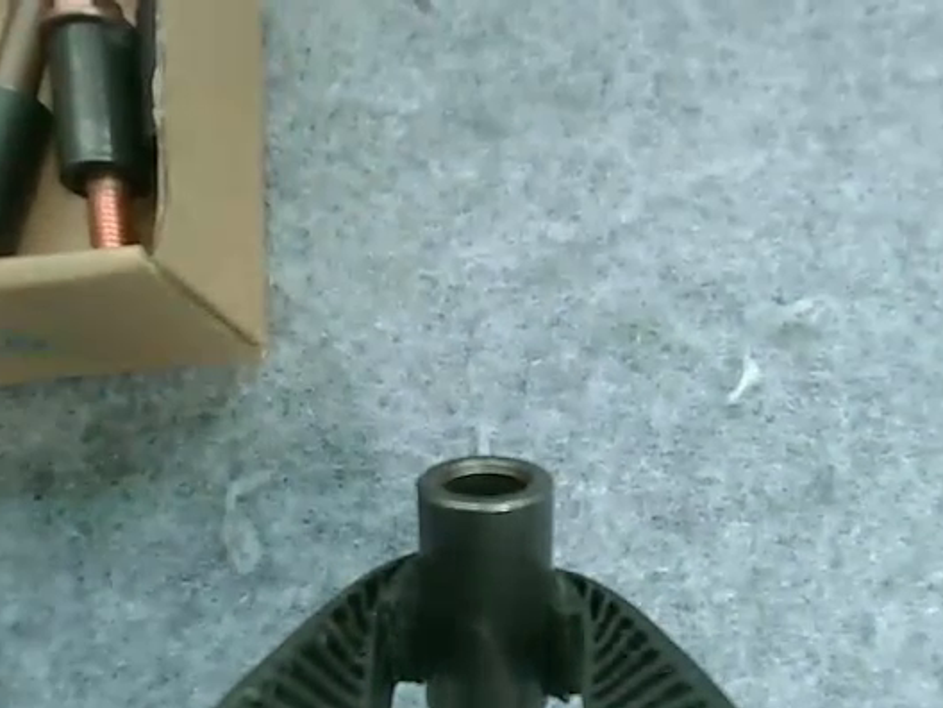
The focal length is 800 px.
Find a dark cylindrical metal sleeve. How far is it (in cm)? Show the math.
Location: (486, 576)
Endpoints: (421, 597), (553, 592)
Apparent size = √((553 − 421)² + (597 − 592)²) = 132 px
Actual size ≈ 1.8 cm
Depth = focal length × actual size ÷ apparent size = 800 × 1.8 ÷ 132 = 10.9 cm
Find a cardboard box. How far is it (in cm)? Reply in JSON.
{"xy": [61, 308], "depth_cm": 14.1}
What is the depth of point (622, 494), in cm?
17.0
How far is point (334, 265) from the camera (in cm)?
18.3
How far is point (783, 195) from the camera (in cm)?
18.1
